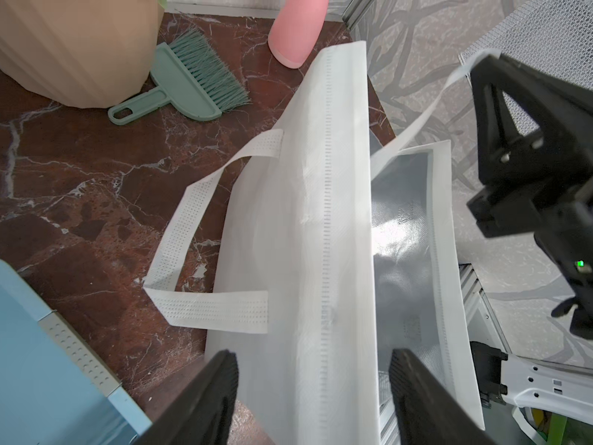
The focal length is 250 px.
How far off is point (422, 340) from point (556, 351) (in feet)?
2.313

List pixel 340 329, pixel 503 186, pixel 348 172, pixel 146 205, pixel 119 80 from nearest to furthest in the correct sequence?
pixel 340 329 → pixel 348 172 → pixel 503 186 → pixel 119 80 → pixel 146 205

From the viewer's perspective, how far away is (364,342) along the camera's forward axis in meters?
0.119

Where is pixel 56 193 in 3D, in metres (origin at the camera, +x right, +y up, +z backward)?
(-0.269, 0.031, -0.301)

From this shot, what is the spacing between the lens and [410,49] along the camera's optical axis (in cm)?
60.6

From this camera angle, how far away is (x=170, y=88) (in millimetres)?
381

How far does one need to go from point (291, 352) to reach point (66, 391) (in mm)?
281

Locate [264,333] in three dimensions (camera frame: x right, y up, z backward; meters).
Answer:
(-0.020, -0.067, -0.162)

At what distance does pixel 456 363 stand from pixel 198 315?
214 mm

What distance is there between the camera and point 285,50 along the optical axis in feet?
1.571

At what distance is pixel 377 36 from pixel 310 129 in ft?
2.225

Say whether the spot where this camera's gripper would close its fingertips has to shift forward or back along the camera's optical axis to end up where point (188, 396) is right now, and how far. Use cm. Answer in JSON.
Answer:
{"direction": "back", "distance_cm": 2.4}

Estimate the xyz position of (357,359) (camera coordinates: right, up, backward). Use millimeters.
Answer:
(30, -61, -118)

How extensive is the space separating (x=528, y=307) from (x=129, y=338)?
0.869 meters

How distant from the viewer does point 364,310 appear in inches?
4.87

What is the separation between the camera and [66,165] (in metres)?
0.310

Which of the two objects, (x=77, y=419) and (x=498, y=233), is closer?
(x=498, y=233)

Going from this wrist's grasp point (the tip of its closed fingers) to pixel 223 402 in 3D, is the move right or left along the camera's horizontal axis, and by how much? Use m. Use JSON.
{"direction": "left", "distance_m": 0.031}

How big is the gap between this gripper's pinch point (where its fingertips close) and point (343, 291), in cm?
4.2

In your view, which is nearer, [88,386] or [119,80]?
[88,386]

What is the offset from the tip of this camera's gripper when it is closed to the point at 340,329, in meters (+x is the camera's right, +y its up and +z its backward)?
(0.015, 0.000, -0.029)

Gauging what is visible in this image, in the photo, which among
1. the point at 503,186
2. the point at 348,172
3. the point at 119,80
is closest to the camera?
the point at 348,172

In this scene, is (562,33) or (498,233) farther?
(562,33)

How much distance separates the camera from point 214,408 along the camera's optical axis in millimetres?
78

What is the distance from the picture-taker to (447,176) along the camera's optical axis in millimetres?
230

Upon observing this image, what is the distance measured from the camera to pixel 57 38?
0.718ft

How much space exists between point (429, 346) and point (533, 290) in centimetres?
61.1
